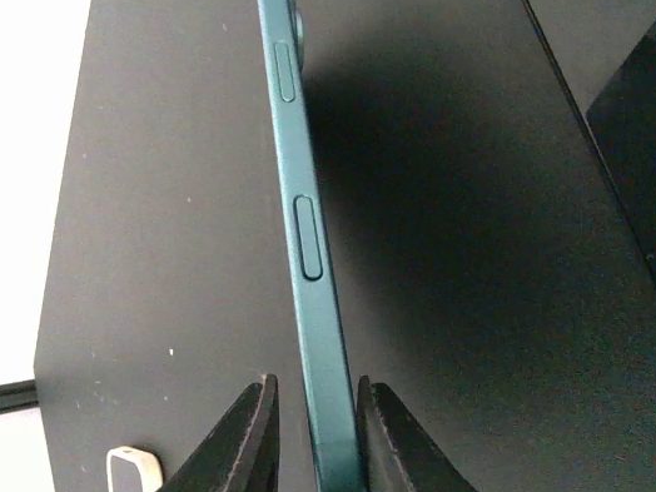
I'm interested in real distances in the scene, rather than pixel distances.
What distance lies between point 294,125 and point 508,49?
5.4cm

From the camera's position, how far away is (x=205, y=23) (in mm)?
227

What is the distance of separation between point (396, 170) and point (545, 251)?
4.8cm

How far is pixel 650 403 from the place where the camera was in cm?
9.3

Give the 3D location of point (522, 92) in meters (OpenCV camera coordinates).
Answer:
(0.043, -0.034, 0.109)

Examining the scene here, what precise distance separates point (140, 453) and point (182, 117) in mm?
203

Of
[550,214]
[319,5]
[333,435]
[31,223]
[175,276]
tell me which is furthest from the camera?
[31,223]

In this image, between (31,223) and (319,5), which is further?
(31,223)

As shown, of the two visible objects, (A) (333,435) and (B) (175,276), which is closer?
(A) (333,435)

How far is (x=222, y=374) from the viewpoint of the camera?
0.227 m

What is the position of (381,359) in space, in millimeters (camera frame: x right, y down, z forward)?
(16, 34, 147)

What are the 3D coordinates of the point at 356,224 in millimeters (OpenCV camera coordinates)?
(9, -7, 153)

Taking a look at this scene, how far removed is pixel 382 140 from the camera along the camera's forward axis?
0.143 meters

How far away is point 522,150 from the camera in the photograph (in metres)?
0.110

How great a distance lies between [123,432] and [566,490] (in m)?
0.326

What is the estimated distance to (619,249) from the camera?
3.77 inches

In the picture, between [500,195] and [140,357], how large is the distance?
0.882 ft

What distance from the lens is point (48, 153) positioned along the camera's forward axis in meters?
0.472

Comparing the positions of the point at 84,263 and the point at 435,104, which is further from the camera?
the point at 84,263

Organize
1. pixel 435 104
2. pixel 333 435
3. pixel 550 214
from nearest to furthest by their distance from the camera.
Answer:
pixel 333 435, pixel 550 214, pixel 435 104

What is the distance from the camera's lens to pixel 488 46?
0.378 feet

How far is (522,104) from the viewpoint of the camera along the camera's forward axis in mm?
110

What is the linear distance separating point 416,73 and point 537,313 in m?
0.069
